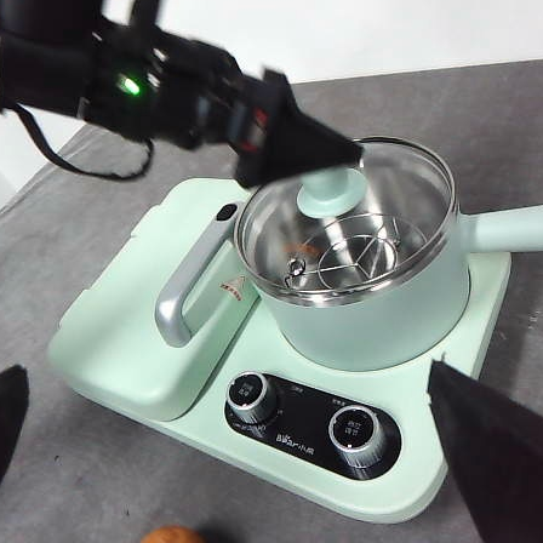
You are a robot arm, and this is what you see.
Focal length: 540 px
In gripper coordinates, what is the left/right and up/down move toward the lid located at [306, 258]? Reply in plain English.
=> Move the gripper 5.6 centimetres right and 7.5 centimetres down.
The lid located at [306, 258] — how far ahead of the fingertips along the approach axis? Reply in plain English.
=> It's 25.8 centimetres.
